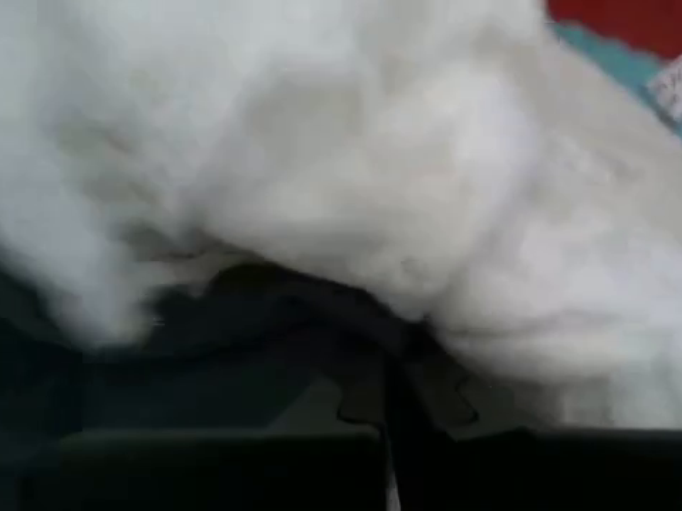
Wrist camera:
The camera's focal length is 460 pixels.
So how far away from us is the spot at pixel (x=678, y=117) in this picture?
~0.318 metres
Which is the closer of the two, the spot at pixel (x=236, y=446) or the spot at pixel (x=465, y=391)?
the spot at pixel (x=236, y=446)
Which of the spot at pixel (x=662, y=58) and the spot at pixel (x=505, y=410) is the camera farther from?
the spot at pixel (x=662, y=58)
Report the depth value at the spot at pixel (x=627, y=51).
~0.340 metres
How far from the spot at pixel (x=465, y=391) is the spot at pixel (x=662, y=58)?
~0.394 metres
